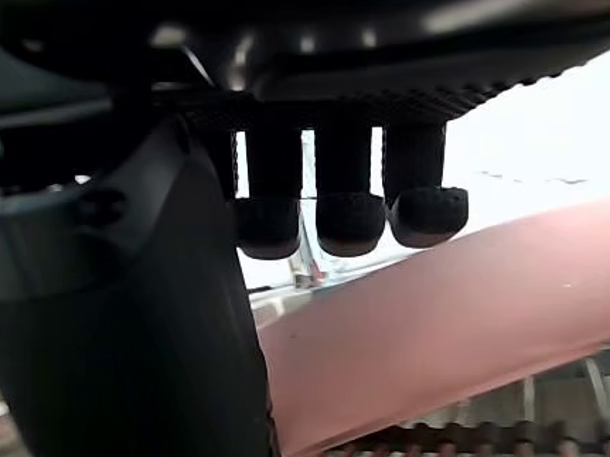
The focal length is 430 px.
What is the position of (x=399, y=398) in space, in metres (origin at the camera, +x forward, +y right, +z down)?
(0.124, 0.028, 0.050)

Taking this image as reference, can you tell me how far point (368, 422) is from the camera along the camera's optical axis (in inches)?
4.85

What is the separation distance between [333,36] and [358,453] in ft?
0.560

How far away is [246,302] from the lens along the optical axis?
0.073m

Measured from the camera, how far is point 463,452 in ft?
0.535

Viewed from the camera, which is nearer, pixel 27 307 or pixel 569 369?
pixel 27 307

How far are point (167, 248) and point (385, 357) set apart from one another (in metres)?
0.091

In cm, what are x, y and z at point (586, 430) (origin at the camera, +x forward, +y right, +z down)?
(16.0, 10.9, 7.8)

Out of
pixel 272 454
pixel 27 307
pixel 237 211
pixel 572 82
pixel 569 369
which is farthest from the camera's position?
pixel 572 82

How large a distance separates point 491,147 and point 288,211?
1.131ft

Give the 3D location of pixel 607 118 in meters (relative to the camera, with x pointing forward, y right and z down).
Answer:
(0.370, 0.258, -0.094)

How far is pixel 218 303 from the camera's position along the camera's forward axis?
61mm

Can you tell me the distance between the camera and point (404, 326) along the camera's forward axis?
0.411 feet

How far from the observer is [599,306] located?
133 mm

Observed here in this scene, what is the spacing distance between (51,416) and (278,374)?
0.264 ft

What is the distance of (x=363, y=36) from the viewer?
50mm

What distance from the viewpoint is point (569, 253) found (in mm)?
133

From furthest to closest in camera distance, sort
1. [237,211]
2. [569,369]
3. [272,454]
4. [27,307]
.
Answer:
1. [569,369]
2. [237,211]
3. [272,454]
4. [27,307]

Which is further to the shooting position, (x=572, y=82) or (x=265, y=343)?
(x=572, y=82)

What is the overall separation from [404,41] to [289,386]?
103 mm

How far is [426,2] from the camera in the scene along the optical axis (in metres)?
0.046

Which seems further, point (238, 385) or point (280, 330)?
point (280, 330)

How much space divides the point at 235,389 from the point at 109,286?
0.092ft
